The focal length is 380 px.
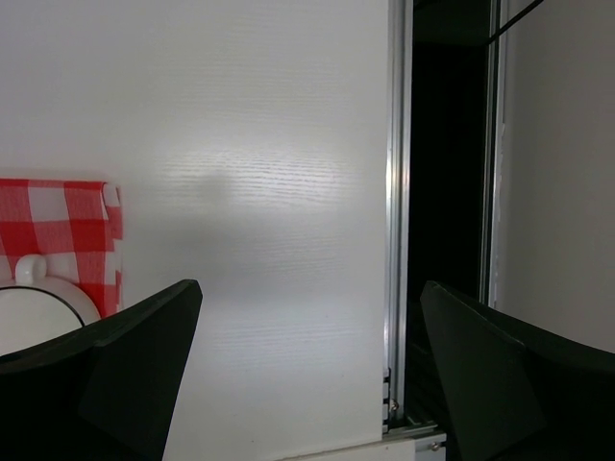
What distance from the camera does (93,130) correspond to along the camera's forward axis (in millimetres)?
342

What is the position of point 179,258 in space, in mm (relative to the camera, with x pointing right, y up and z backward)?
(-135, -24, -376)

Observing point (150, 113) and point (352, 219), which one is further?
point (352, 219)

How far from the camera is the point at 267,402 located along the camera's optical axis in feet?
1.378

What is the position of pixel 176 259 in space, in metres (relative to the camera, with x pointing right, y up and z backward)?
(-0.138, -0.025, -0.376)

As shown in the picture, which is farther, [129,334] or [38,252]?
[38,252]

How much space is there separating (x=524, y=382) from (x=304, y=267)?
0.340 m

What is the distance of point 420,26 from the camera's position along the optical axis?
425mm

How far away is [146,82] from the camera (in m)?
0.348

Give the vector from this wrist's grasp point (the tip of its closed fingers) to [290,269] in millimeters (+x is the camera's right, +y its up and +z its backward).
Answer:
(-23, -15, -258)

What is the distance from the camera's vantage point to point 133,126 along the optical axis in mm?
350

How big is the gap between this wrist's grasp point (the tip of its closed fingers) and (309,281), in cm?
26.7

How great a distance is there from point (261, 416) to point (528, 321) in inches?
14.24

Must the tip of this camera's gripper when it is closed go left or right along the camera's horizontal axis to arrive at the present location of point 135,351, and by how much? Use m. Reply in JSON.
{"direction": "left", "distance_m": 0.044}

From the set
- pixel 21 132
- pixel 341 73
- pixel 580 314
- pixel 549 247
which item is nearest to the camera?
pixel 21 132

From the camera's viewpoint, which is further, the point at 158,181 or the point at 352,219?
the point at 352,219

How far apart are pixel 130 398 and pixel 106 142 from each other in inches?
12.44

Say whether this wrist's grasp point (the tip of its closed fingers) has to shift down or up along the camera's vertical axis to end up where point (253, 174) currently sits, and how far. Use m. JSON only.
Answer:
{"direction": "up", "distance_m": 0.083}

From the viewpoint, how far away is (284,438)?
1.413 feet

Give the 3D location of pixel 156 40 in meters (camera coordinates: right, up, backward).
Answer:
(-0.146, 0.179, -0.345)

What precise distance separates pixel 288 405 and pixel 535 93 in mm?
479

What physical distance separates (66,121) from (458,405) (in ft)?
1.247

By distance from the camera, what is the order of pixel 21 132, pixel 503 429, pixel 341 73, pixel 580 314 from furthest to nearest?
1. pixel 580 314
2. pixel 341 73
3. pixel 21 132
4. pixel 503 429

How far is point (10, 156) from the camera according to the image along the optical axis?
0.329m

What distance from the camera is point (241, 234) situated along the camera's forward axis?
38.9 centimetres

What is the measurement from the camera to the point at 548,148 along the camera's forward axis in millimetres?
452

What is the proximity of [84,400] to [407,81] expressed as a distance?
1.383ft
